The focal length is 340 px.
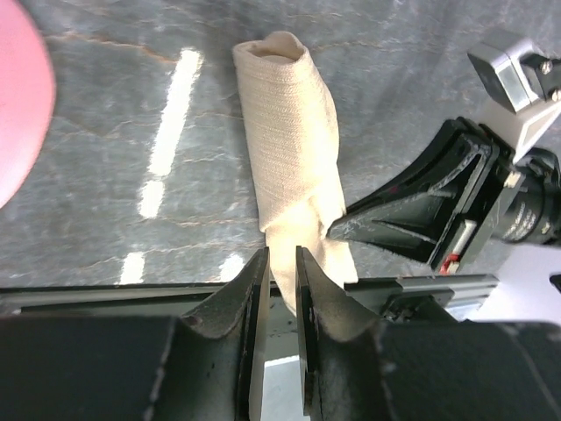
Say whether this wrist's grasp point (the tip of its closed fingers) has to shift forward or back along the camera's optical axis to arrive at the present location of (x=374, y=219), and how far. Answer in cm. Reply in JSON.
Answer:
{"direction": "forward", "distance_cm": 10.8}

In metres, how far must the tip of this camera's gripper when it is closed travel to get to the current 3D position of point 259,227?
0.177

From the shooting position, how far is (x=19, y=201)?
0.212 metres

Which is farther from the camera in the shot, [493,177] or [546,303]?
[546,303]

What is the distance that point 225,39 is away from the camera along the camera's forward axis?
221 millimetres

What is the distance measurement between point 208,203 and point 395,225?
149 mm

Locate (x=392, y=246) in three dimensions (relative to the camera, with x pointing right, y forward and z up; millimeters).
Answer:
(84, 270, -27)

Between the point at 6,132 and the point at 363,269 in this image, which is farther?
the point at 363,269

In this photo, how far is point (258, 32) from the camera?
228 millimetres

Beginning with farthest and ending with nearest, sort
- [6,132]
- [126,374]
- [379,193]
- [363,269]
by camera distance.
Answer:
[363,269] > [379,193] > [6,132] > [126,374]

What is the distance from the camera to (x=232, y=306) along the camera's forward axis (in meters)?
0.085

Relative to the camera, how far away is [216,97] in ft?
0.781

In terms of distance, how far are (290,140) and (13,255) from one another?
0.202m

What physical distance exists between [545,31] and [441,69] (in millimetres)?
158

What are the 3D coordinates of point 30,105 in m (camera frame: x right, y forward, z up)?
(-0.122, 0.163, 0.051)

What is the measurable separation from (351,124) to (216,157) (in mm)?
127

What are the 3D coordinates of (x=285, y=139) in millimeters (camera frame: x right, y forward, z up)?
(0, 235, 49)

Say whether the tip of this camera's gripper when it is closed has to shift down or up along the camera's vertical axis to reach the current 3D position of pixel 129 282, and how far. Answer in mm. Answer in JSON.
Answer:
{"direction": "down", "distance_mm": 41}

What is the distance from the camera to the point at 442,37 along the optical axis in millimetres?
308

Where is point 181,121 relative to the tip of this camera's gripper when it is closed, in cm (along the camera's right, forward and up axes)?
(-7.0, 8.6, 8.1)

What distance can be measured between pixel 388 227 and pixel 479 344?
234 mm

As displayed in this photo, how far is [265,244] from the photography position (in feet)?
1.117

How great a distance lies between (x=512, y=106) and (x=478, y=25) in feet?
0.565

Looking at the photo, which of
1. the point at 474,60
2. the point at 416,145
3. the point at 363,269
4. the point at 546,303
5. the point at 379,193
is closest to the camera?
the point at 474,60

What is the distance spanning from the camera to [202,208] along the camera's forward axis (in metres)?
0.281

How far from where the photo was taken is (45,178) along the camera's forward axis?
0.212 m

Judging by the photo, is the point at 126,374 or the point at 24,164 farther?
the point at 24,164
